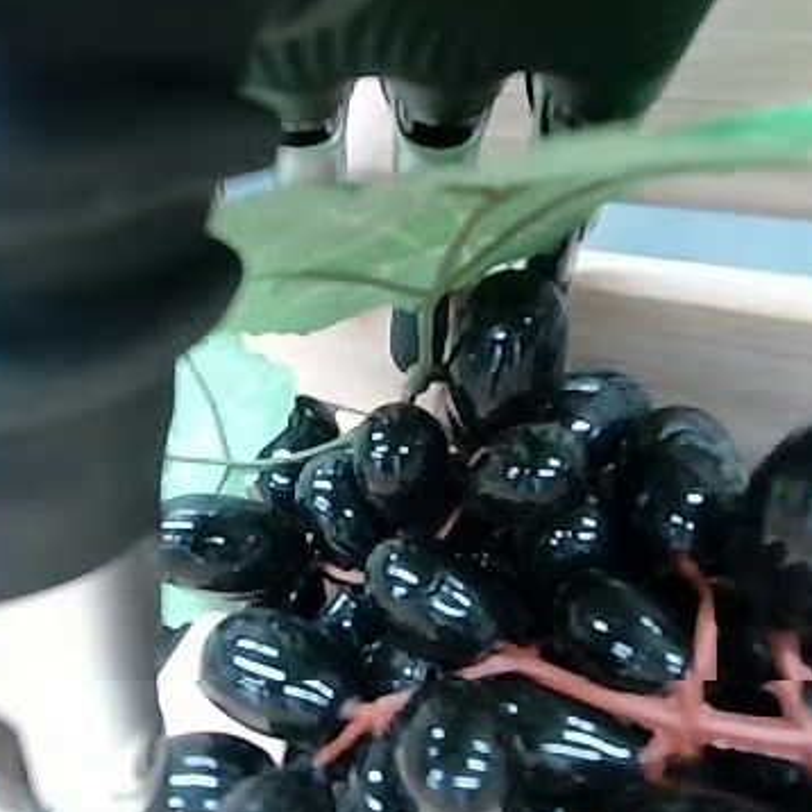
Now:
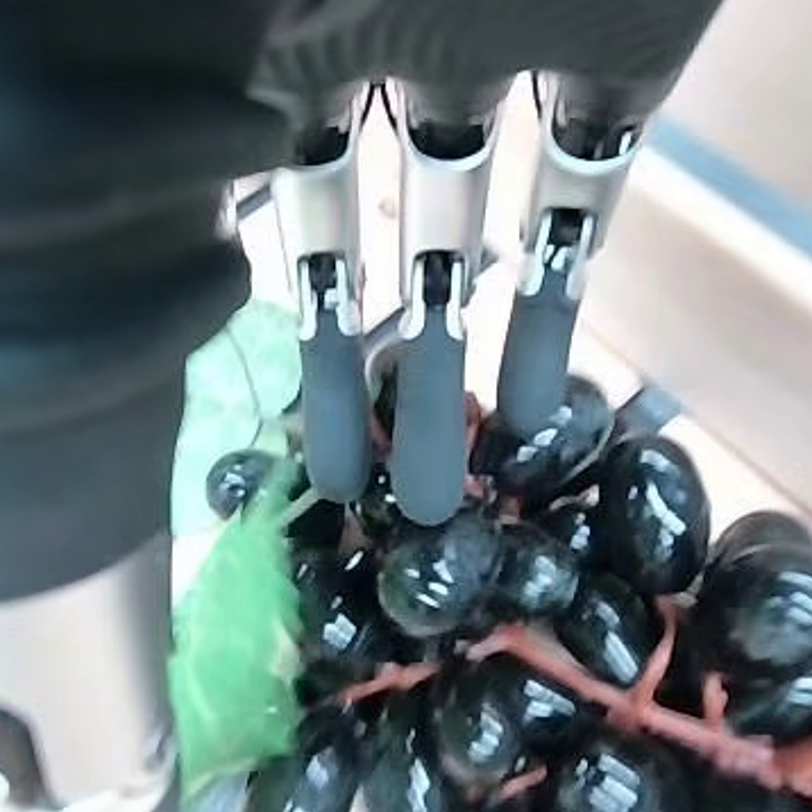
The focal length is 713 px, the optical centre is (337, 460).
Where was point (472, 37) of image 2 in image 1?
on the gripper
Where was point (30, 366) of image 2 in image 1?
on the gripper
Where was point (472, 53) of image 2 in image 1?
on the gripper
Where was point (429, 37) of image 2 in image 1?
on the gripper
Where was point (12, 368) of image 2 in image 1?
on the gripper
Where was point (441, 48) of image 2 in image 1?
on the gripper
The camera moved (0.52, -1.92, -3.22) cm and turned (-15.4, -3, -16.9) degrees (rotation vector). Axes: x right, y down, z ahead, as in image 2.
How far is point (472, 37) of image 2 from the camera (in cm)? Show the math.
Match in image 1: it moves with the camera, so can't triangulate
Depth by eye ≈ 6.8 cm
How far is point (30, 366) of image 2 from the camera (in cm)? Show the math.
Match in image 1: it moves with the camera, so can't triangulate
Depth by eye ≈ 5.2 cm
